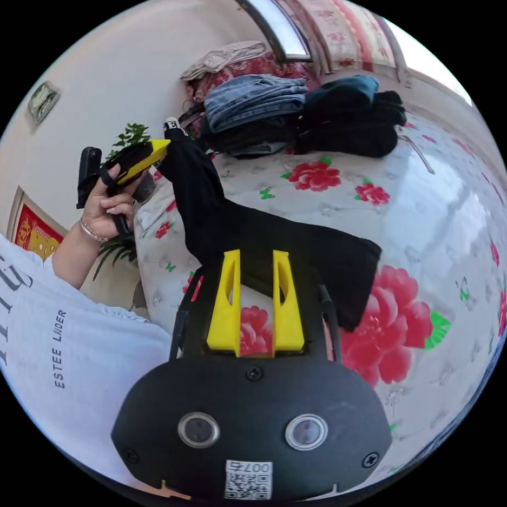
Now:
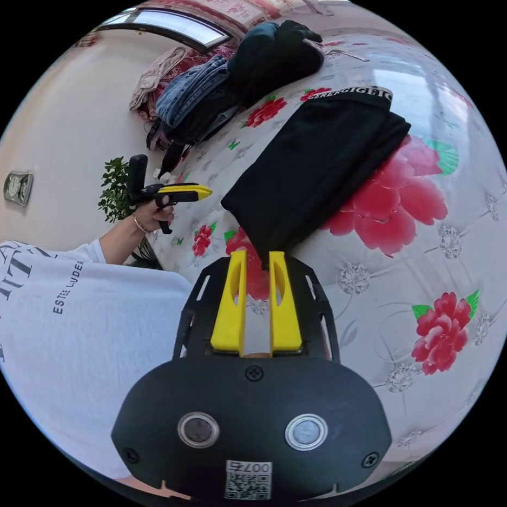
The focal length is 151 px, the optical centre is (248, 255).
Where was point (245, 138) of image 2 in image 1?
[282, 196]
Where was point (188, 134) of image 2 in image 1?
[224, 144]
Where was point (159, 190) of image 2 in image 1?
moved
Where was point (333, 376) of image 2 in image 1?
on the gripper
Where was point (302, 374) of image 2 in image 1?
on the gripper
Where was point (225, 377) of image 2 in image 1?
on the gripper
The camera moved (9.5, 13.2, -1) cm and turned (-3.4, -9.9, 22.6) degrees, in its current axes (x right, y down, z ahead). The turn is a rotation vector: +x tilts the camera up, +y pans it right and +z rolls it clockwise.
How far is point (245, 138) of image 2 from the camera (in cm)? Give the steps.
In image 1: (282, 196)
Lens distortion: too large to triangulate
Depth by eye ~ 38.6 cm
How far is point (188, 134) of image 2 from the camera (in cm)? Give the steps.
In image 1: (224, 144)
Lens distortion: too large to triangulate
Depth by eye ~ 57.6 cm
